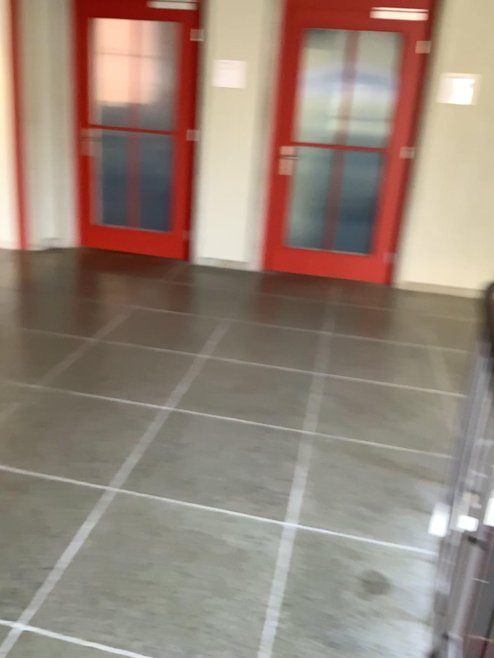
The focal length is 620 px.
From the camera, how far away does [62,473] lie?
2434mm

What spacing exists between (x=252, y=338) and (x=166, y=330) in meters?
0.55

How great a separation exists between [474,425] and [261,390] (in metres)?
1.36

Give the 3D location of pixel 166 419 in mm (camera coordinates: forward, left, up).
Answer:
(2908, 377, -422)

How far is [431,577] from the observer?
2.08 m

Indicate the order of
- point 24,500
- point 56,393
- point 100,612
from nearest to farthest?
point 100,612 < point 24,500 < point 56,393

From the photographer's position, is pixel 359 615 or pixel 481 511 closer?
pixel 481 511

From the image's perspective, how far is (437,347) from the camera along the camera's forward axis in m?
4.04

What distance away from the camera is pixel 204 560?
2065mm

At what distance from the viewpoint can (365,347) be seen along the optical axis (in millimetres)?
3962

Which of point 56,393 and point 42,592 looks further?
point 56,393

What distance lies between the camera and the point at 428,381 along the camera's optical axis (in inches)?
140

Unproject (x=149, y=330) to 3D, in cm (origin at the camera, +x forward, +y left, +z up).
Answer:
(393, 62, -1)

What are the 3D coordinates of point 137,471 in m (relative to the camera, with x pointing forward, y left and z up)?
(2.49, 0.44, -0.57)

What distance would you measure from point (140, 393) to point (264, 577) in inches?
52.9

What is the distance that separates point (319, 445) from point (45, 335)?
185 centimetres

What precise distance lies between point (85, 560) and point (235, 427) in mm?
1033

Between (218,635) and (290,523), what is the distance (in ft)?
1.87

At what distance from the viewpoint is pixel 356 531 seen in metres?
2.27

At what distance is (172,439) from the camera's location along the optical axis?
2746 millimetres

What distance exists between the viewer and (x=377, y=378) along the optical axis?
11.6 ft

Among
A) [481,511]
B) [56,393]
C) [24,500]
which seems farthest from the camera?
[56,393]
